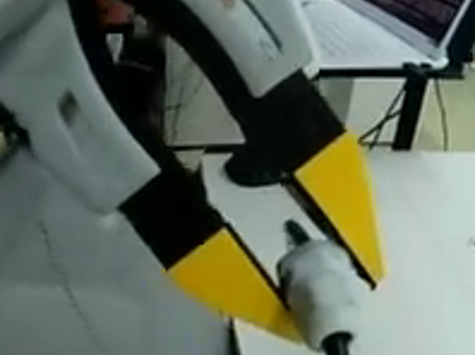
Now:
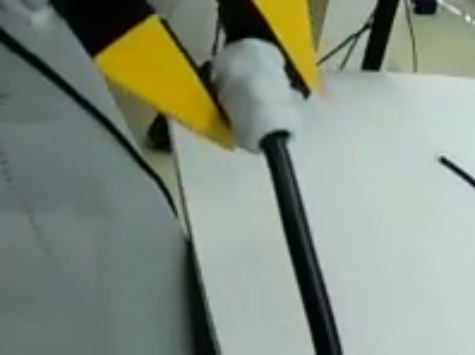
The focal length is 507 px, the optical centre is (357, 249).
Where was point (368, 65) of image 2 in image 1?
[400, 144]
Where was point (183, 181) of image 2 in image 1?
hidden
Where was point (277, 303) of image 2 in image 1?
out of view
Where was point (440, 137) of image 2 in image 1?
out of view
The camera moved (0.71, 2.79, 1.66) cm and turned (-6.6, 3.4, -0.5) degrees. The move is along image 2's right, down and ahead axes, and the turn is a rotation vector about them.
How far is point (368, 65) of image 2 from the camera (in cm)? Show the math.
Same point in image 1: (400, 144)
Lens distortion: too large to triangulate
Depth ≈ 83.9 cm
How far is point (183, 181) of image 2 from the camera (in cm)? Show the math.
Same point in image 1: hidden, so can't triangulate
Depth ≈ 43.8 cm
